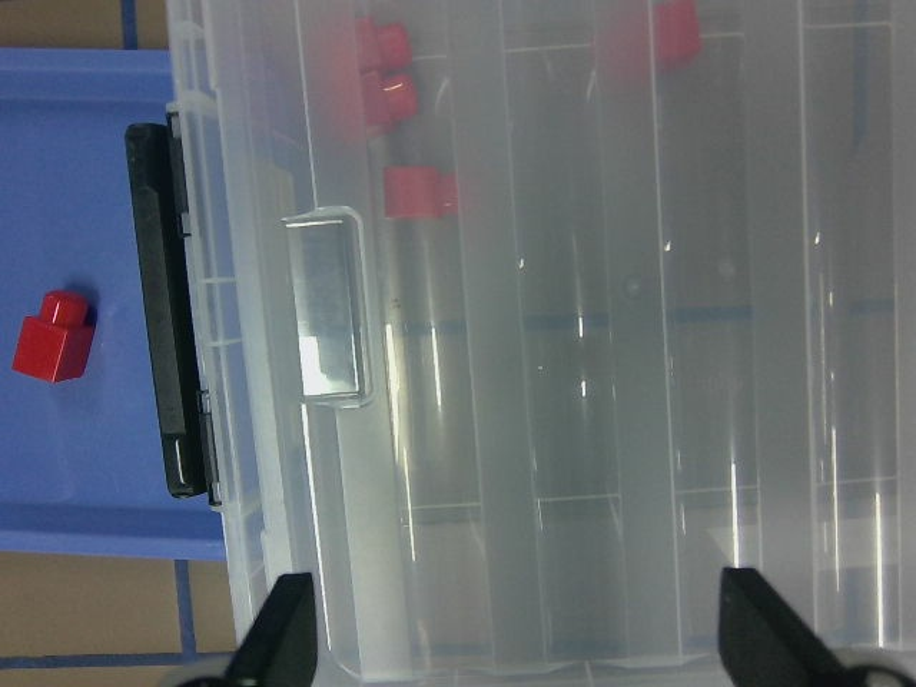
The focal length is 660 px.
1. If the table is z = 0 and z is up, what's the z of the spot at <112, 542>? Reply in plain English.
Its height is 2.0 centimetres.
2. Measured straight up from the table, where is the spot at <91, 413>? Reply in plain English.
Its height is 0.0 centimetres.
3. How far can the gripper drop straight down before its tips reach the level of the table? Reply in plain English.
The tips are 29.8 centimetres up.
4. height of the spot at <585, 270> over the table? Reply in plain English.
It's 0.0 centimetres up.
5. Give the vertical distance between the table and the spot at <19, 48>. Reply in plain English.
It's 1.6 centimetres up.
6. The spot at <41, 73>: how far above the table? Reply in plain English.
It's 1.8 centimetres up.
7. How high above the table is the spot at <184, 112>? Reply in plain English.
Its height is 16.4 centimetres.
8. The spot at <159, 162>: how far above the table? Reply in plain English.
Its height is 14.7 centimetres.
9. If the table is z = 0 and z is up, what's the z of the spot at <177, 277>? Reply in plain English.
Its height is 14.6 centimetres.
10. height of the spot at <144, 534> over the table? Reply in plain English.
Its height is 1.8 centimetres.
